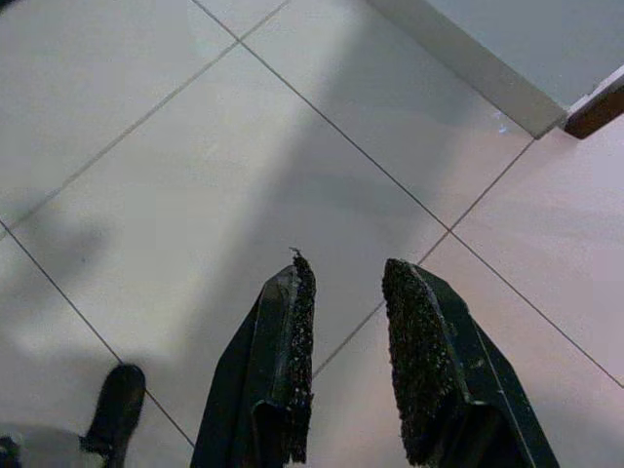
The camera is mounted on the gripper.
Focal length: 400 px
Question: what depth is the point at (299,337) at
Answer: 8.2 cm

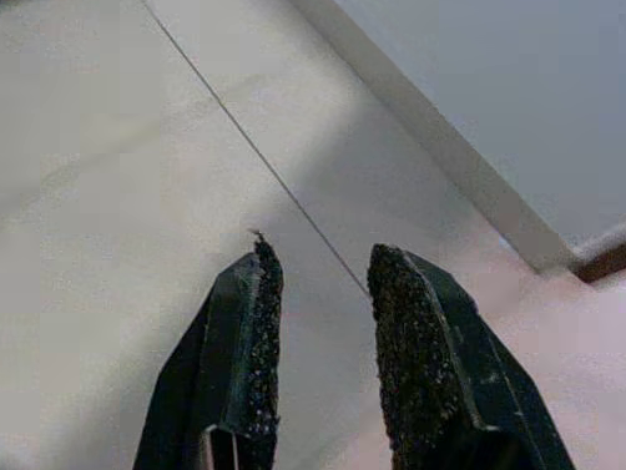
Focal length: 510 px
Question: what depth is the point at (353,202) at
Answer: 87.3 cm

